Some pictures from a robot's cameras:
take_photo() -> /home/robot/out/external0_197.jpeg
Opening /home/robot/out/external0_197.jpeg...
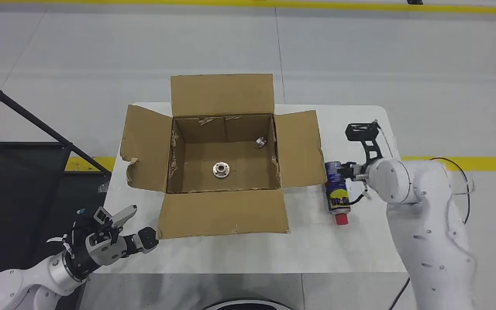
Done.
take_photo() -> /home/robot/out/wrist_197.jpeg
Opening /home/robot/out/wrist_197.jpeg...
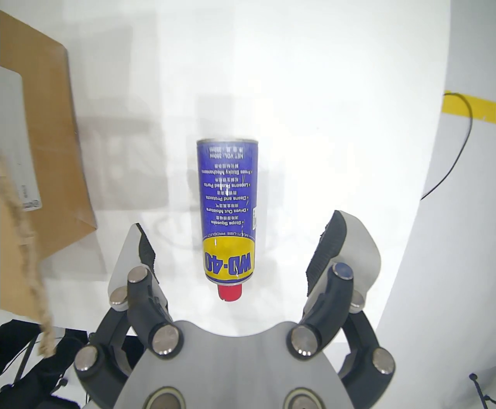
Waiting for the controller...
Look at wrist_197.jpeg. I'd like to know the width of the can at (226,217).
6.1 centimeters
